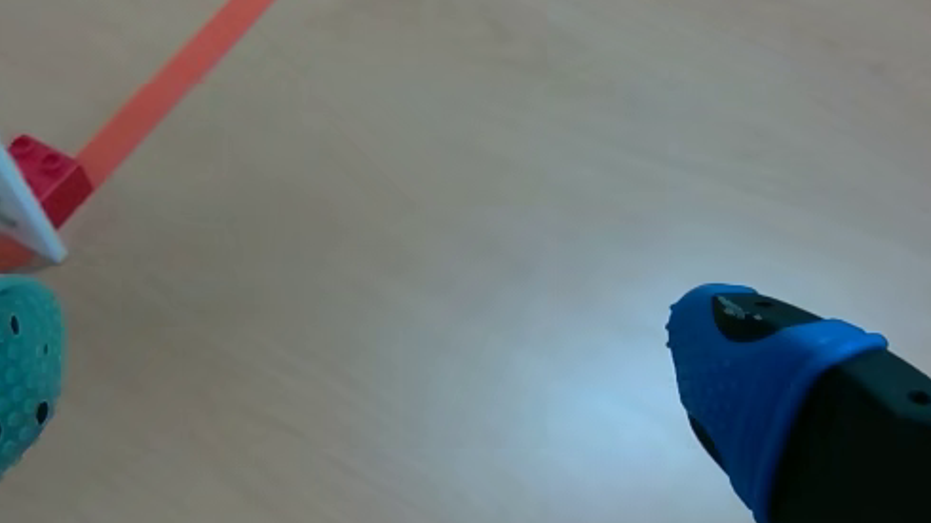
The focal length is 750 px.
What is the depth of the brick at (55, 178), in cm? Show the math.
True span ≈ 3.7 cm
Edge pixels: (29, 136), (75, 210)
Span in pixels = √((75 - 29)² + (210 - 136)²) = 87 px
Distance = focal length · true span / span in pixels = 750 · 3.7 / 87 = 31.9 cm
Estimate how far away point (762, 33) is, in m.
0.409
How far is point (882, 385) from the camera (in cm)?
7.7
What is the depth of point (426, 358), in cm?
31.6
